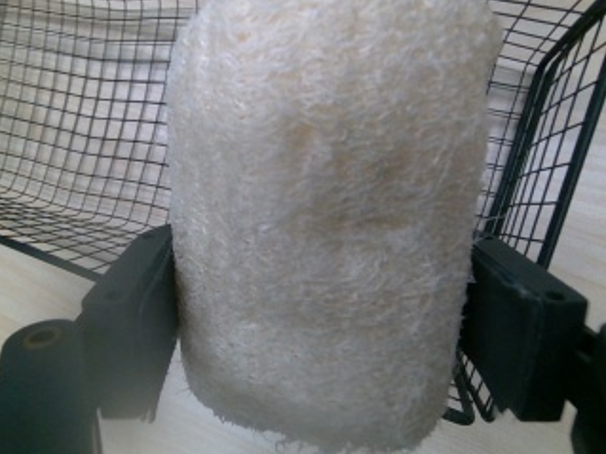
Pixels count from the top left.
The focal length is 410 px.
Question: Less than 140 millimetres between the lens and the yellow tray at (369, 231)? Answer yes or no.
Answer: no yellow tray visible

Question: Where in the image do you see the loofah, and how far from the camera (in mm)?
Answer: (329, 215), 64 millimetres

